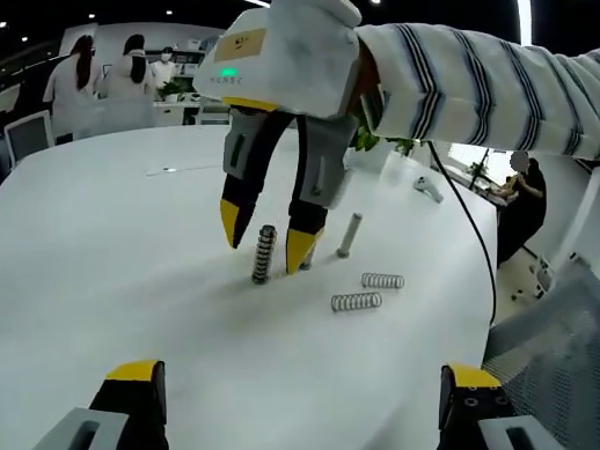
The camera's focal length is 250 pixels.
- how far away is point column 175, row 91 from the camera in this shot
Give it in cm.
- Relative to the camera, point column 175, row 91 sits at a depth of 280.2 cm.
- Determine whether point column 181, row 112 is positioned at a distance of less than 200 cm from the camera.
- no
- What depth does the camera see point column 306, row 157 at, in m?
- From the viewpoint of this photo, point column 306, row 157 is 0.159 m away.
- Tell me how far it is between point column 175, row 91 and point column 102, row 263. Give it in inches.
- From point column 175, row 91 to point column 102, row 263 it is 142.9 in.
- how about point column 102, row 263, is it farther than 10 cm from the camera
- yes
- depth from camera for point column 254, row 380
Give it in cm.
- Seen from the camera, point column 254, row 380 lies at a depth of 14.2 cm.
